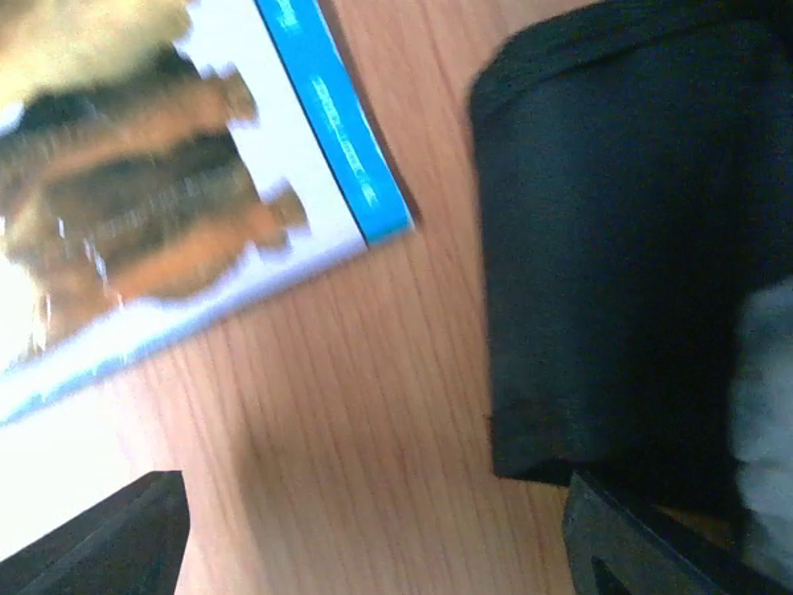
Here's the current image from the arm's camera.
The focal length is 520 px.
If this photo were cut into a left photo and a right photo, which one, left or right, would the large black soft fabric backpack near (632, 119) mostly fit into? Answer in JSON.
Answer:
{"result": "right"}
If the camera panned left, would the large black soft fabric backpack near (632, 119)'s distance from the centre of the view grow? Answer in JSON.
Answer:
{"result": "yes"}
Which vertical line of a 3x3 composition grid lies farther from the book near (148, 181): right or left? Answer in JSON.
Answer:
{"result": "right"}
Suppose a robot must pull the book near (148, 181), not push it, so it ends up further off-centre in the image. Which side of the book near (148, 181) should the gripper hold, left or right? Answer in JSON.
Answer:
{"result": "left"}
